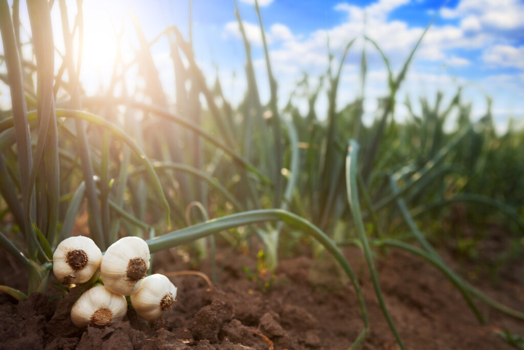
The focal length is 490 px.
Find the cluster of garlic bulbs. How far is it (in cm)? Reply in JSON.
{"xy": [113, 279], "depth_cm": 43.4}
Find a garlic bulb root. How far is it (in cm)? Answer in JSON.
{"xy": [125, 265], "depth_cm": 43.4}
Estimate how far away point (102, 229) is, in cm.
52.5
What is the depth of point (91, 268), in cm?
44.3
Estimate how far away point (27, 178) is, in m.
0.45
